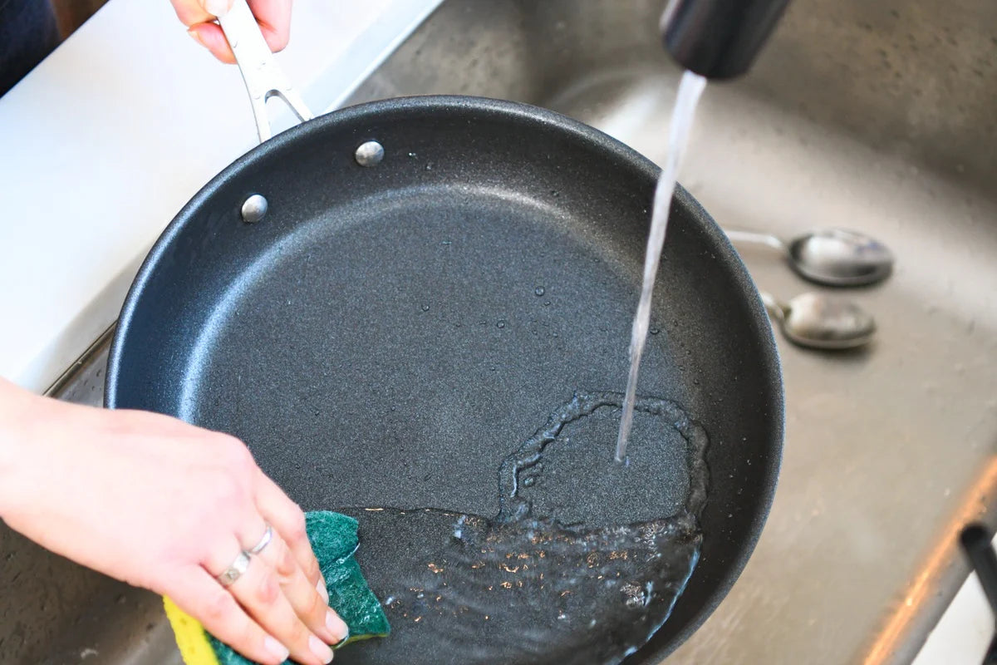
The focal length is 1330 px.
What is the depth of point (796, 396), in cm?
66.6
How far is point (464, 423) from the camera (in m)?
0.54
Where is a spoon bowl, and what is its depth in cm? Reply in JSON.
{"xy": [822, 321], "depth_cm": 67.7}
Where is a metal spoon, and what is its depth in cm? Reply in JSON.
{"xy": [829, 254], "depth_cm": 69.4}
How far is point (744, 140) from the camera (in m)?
0.73
